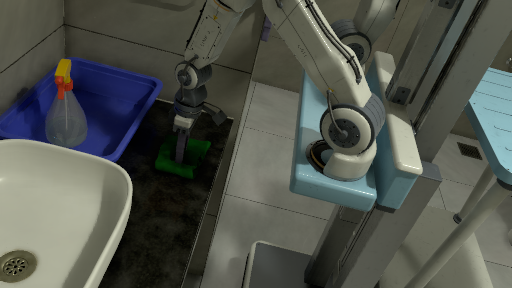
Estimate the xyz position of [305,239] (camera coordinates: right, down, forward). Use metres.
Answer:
(0.236, 0.455, 2.139)

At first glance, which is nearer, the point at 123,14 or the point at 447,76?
the point at 447,76

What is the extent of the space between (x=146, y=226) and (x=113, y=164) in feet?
0.52

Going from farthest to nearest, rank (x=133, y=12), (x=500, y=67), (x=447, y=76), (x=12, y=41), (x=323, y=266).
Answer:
(x=500, y=67)
(x=323, y=266)
(x=133, y=12)
(x=12, y=41)
(x=447, y=76)

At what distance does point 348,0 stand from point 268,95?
806 mm

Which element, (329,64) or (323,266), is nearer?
(329,64)

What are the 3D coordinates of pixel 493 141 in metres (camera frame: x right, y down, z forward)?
(0.478, -0.005, 0.903)

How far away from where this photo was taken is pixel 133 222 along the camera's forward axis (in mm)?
982

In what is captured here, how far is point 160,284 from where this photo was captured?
878 mm

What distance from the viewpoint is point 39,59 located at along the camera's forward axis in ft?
3.87

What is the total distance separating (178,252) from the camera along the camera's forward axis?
0.95 m

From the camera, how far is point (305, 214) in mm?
2273

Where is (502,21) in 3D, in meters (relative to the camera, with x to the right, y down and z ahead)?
(0.436, -0.216, 0.793)

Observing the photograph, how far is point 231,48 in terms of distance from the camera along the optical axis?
1240mm

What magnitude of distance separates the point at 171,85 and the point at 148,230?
1.678 ft

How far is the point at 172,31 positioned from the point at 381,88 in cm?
58.0

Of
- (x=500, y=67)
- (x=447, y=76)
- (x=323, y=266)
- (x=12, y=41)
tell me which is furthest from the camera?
(x=500, y=67)

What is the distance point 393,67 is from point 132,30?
28.18 inches

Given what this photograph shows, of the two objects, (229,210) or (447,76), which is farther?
(229,210)

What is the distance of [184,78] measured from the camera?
0.97 metres

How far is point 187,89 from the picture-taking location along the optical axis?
1.00 metres

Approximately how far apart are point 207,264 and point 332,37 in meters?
1.34

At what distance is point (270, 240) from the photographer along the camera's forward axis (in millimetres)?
2086
